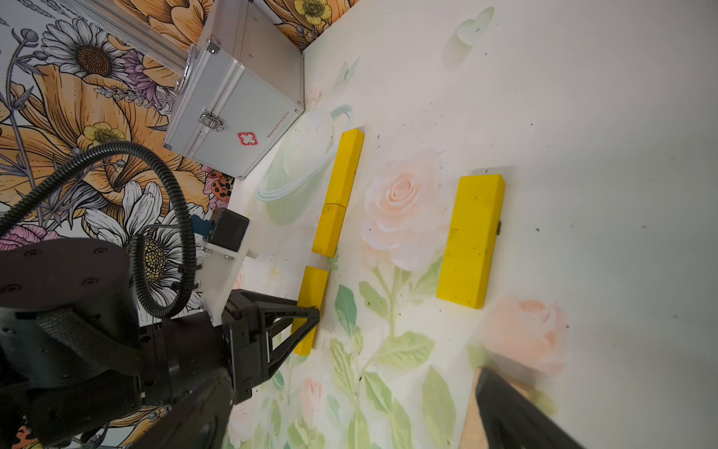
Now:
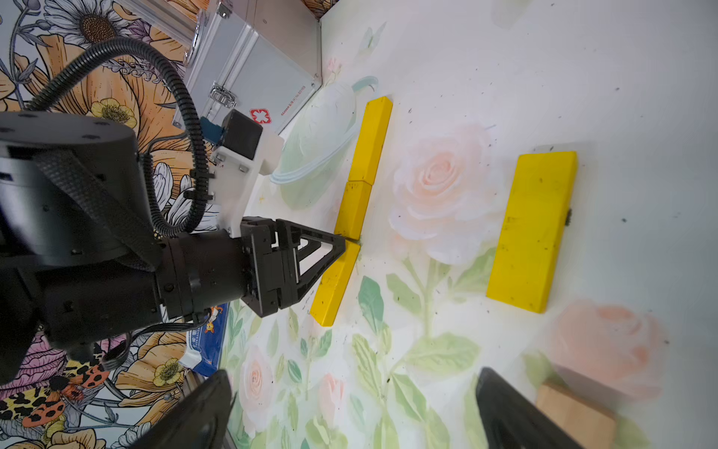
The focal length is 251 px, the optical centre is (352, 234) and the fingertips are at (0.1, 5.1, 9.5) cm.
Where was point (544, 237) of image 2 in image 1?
[478, 245]
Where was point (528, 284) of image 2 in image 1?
[467, 285]
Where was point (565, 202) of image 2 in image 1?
[494, 216]
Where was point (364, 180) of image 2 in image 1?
[338, 203]
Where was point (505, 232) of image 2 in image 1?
[450, 241]
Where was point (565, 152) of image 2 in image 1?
[492, 175]
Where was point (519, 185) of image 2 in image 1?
[460, 201]
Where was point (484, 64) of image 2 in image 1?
[437, 99]
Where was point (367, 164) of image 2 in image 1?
[341, 188]
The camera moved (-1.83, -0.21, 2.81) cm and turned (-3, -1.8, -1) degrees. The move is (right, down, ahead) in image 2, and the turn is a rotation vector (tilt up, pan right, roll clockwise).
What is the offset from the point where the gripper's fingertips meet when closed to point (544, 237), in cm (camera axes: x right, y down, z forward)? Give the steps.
Match in image 1: (478, 245)
Lens distortion: small
With the camera's turn undone = (478, 245) rotated by (3, 1.8, 1) degrees = (488, 234)
Shift in x = 488 − 544 = -56 px
Pixels from centre = 488 − 352 = 136 px
Depth = (focal length × move right − pixels from centre × move ahead) ÷ shift = (251 × (-1.83) − 136 × 2.81) ÷ (-56) = (-459.33 − 382.16) ÷ (-56) = -841.49 ÷ (-56) = 15.0 cm
Right of the camera = (x − centre x) × depth ÷ focal length = (544 − 352) × 15.0 ÷ 251 = 11.5 cm
Down from the camera = (y − centre y) × depth ÷ focal length = (237 − 234) × 15.0 ÷ 251 = 0.2 cm
From the fingertips = (right, down, depth) − fingertips = (11.5, 0.2, 15.0) − (0.1, 5.1, 9.5) = (11.4, -4.9, 5.5) cm
Would the fingertips close on that exact spot? no
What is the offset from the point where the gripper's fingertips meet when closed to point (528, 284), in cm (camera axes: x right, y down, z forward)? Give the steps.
Match in image 1: (467, 285)
Lens distortion: small
With the camera's turn undone = (467, 285) rotated by (3, 1.8, 1) degrees = (475, 274)
Shift in x = 475 − 528 = -53 px
Pixels from centre = 475 − 352 = 123 px
Depth = (focal length × move right − pixels from centre × move ahead) ÷ shift = (251 × (-1.83) − 123 × 2.81) ÷ (-53) = (-459.33 − 345.63) ÷ (-53) = -804.96 ÷ (-53) = 15.2 cm
Right of the camera ≈ 10.7 cm
Down from the camera ≈ 2.8 cm
From the fingertips = (right, down, depth) − fingertips = (10.7, 2.8, 15.2) − (0.1, 5.1, 9.5) = (10.6, -2.3, 5.7) cm
Would the fingertips close on that exact spot? no
